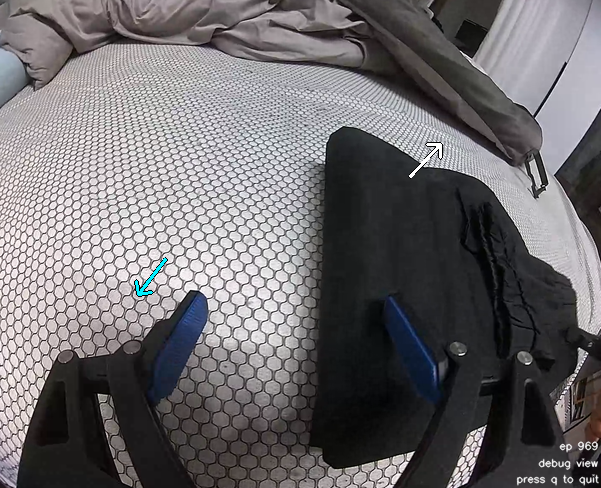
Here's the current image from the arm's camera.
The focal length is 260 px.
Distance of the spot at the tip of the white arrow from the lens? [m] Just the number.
0.557
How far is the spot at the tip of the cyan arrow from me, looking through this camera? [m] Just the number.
0.183
